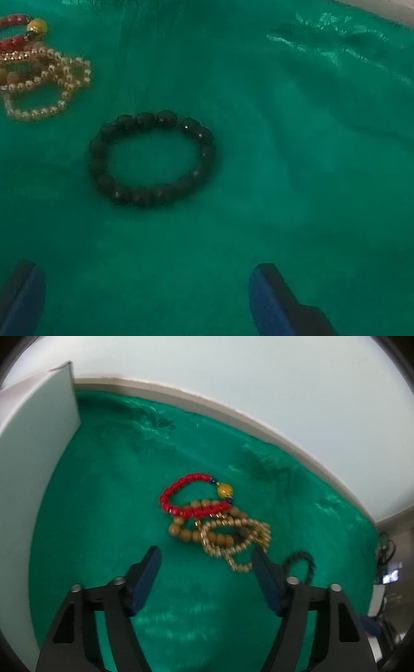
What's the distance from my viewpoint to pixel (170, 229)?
Looks like 0.228 metres.
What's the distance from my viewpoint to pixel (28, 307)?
Looks like 0.093 metres.
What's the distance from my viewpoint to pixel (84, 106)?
Looks like 0.264 metres.
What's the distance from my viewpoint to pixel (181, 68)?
Looks like 0.282 metres.
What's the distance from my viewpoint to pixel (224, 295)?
Looks like 0.211 metres.
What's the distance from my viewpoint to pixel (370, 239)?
Looks like 0.231 metres.
